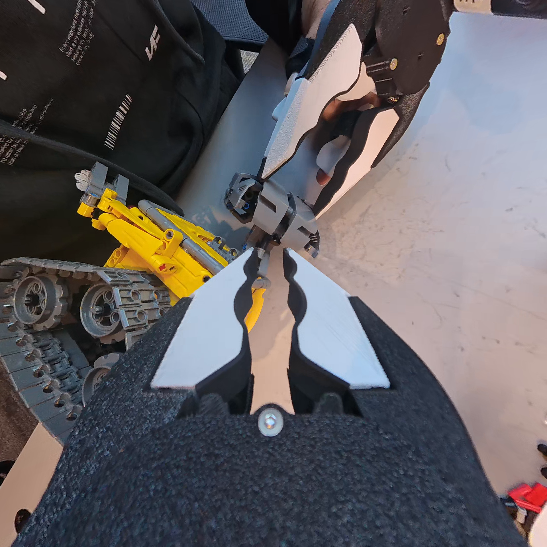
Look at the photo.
farther from camera: the surface at <298, 102> than the surface at <370, 161>?
No

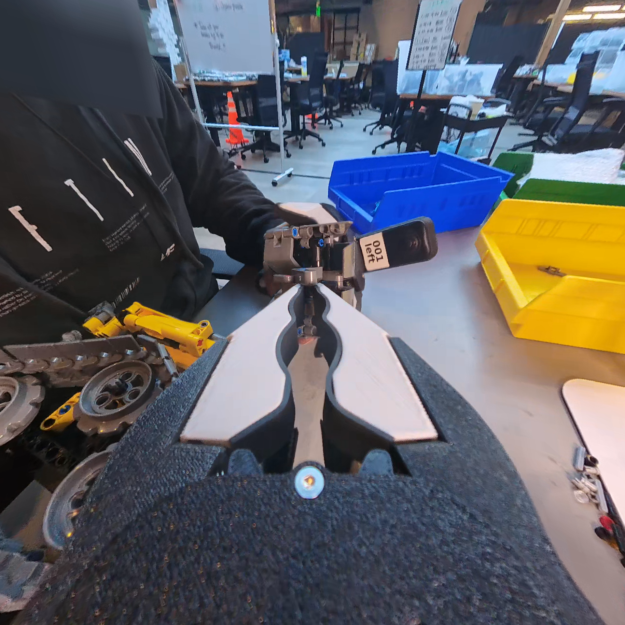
farther from camera: the surface at <518, 140> than the surface at <198, 326>?
Yes

